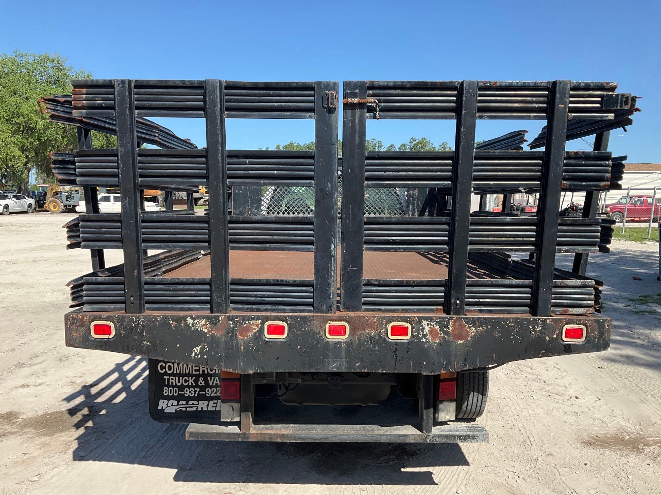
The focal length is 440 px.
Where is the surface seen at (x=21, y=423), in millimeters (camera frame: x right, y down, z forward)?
(-2653, 1513, 3764)

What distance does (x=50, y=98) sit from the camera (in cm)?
236

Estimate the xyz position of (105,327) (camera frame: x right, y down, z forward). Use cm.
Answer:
(-121, 43, 236)

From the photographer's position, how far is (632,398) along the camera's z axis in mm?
4367

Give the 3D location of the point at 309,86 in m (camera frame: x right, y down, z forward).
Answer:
(-0.10, -0.82, 2.21)

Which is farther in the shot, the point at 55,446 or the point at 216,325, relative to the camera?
the point at 55,446

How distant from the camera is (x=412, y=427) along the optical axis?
8.95 ft

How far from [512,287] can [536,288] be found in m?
0.12

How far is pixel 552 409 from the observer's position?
4.21 m

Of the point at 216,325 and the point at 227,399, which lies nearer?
the point at 216,325

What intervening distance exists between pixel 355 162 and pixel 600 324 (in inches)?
62.0

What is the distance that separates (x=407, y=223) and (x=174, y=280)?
128cm

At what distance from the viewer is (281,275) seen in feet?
10.3

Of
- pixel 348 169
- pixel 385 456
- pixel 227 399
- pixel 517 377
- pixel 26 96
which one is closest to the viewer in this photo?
pixel 348 169

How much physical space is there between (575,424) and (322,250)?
318cm

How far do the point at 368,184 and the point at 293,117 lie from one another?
51cm

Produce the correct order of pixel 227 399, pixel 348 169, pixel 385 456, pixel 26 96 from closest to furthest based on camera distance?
pixel 348 169
pixel 227 399
pixel 385 456
pixel 26 96

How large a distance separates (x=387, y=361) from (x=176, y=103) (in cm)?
173

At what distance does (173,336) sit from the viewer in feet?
7.67

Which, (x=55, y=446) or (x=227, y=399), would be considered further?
(x=55, y=446)

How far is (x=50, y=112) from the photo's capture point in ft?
7.68

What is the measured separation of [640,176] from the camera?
126 ft

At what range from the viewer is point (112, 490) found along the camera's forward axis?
2.92m
